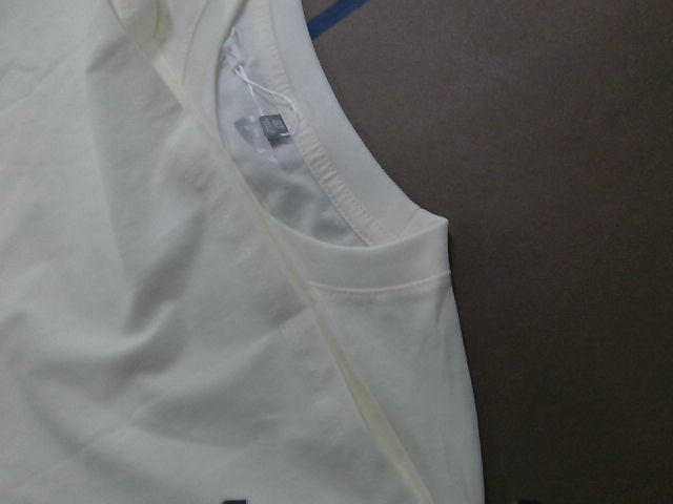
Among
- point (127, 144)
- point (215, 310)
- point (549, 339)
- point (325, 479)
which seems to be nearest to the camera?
point (549, 339)

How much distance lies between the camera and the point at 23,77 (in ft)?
0.944

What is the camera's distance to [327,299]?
0.221 meters

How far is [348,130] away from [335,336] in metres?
0.094

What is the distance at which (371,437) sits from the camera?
0.209 meters

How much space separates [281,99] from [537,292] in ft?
0.475

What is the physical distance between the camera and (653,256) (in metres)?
0.186

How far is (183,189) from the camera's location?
24.4 centimetres

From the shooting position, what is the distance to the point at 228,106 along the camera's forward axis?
24.1cm

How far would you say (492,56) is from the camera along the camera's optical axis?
210 millimetres

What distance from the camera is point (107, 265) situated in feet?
0.830

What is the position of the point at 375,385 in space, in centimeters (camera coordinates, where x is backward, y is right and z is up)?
(-21.1, 1.6, -5.9)

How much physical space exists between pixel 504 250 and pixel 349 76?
0.106 metres

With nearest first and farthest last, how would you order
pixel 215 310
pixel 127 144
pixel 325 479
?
pixel 325 479 < pixel 215 310 < pixel 127 144

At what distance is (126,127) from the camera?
0.259m

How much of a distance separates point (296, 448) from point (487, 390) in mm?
88

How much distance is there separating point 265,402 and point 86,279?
11.8 cm

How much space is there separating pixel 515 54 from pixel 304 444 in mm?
194

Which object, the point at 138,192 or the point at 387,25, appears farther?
the point at 138,192

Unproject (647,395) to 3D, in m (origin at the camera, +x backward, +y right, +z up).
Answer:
(-0.182, 0.116, -0.055)

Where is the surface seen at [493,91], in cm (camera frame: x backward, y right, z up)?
(-20.8, 6.7, 6.8)

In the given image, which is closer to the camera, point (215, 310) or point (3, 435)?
point (215, 310)

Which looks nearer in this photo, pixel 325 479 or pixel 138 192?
pixel 325 479
